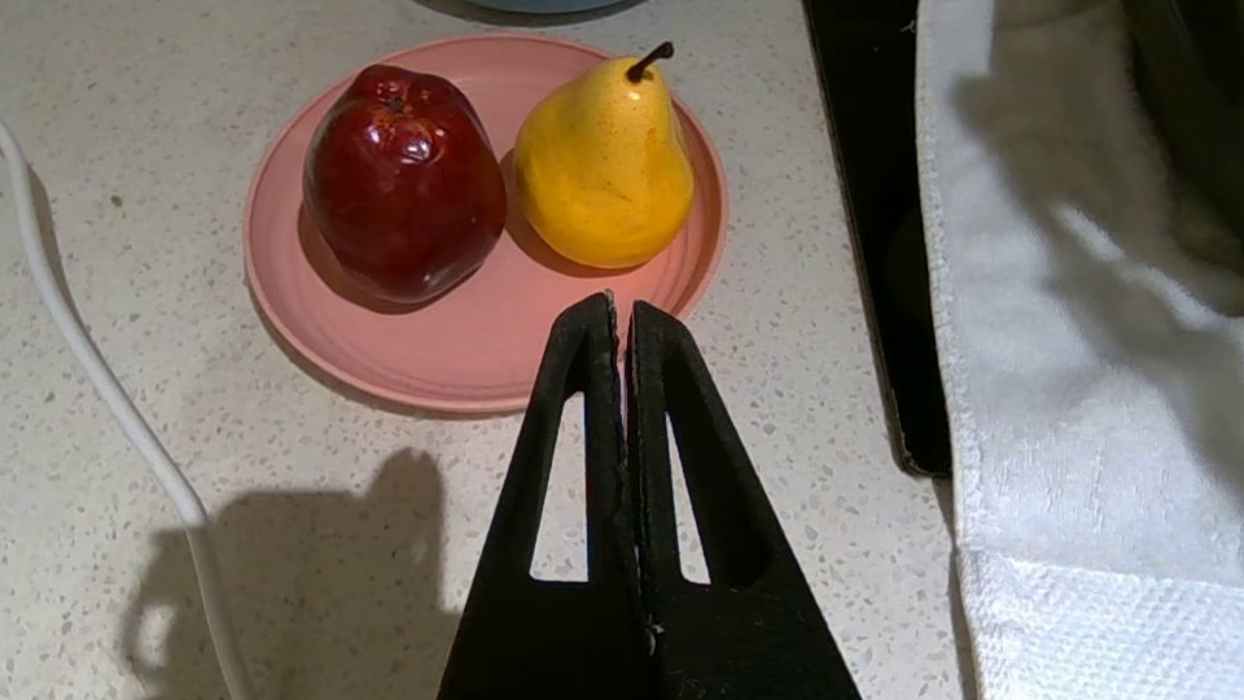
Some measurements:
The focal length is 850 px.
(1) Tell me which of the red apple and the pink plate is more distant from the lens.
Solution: pink plate
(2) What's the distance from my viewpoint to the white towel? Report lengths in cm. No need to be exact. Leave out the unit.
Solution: 30
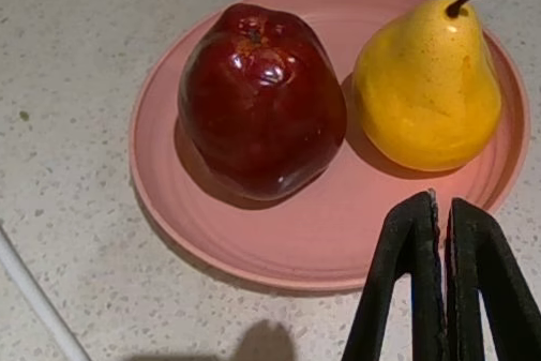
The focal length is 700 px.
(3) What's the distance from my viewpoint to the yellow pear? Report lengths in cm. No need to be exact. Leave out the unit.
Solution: 31
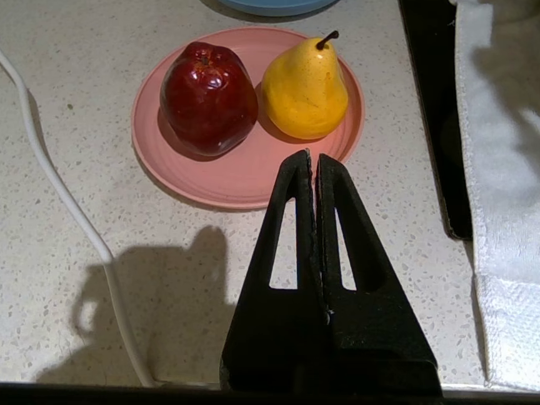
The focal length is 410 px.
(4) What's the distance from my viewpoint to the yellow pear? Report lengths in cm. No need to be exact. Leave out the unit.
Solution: 32
